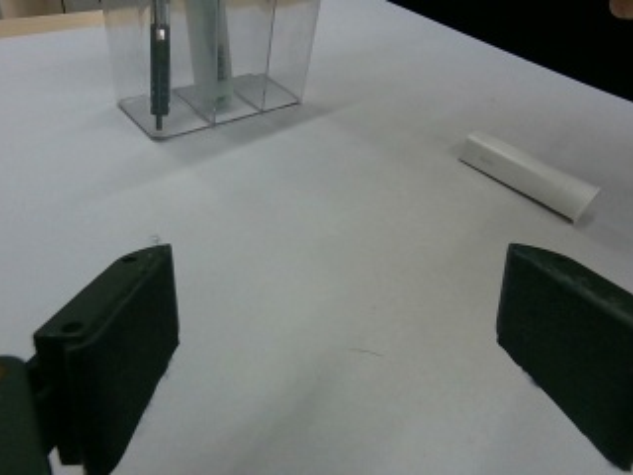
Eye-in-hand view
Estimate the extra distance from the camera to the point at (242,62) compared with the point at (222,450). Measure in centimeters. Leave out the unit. 12.7
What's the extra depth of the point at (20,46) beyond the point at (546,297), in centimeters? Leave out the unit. 24.4
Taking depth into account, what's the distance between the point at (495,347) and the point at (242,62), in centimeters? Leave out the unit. 22.0
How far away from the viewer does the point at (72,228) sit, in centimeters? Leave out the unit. 20.3
